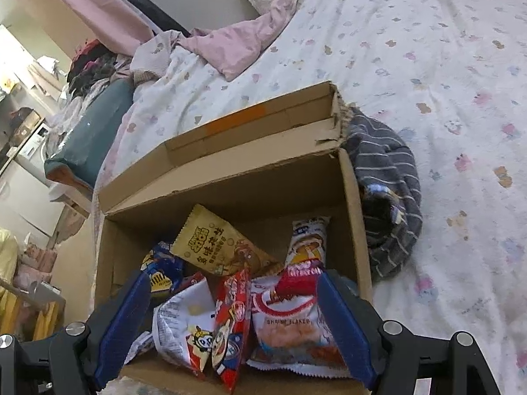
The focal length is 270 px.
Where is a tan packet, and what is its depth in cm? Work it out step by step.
Pixel: (217, 244)
Endpoints: (214, 275), (240, 232)
Apparent size = sqrt((240 - 214)^2 + (275 - 232)^2) = 50 px
Physical size ≈ 5.3 cm
Distance = focal length * physical size / apparent size = 270 * 5.3 / 50 = 28.6 cm
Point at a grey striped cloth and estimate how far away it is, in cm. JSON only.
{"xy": [390, 196], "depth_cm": 21.3}
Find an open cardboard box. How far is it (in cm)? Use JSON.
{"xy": [355, 218], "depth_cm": 16.3}
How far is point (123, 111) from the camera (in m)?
0.721
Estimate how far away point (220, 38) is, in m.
0.764
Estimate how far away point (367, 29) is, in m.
0.455
